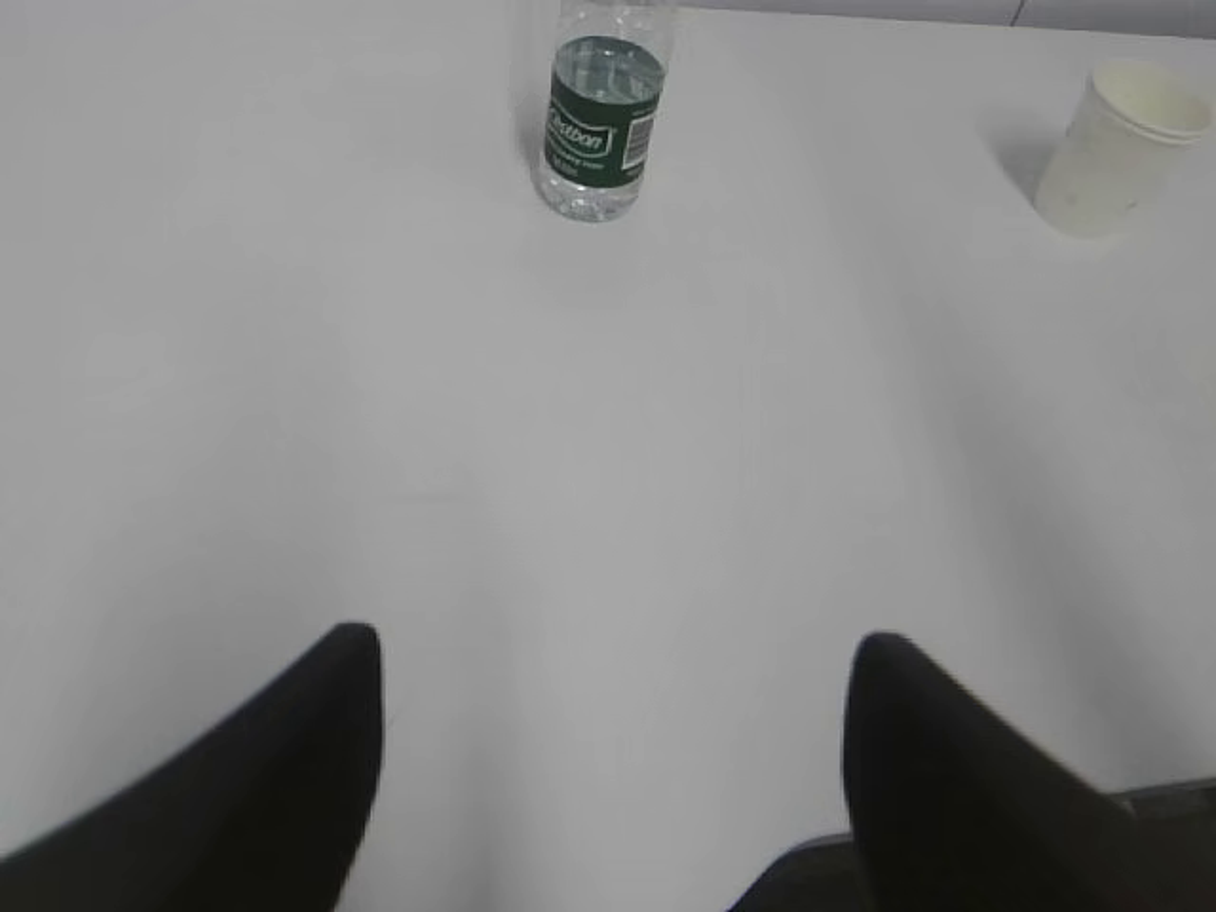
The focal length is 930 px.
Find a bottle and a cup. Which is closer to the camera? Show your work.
Bottle: at (614, 46), depth ≈ 44.3 cm
Cup: at (1137, 122), depth ≈ 50.5 cm
Compare the depths: 44.3 < 50.5
Answer: bottle
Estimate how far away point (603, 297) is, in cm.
48.5
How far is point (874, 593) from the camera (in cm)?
39.7
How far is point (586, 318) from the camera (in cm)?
47.4
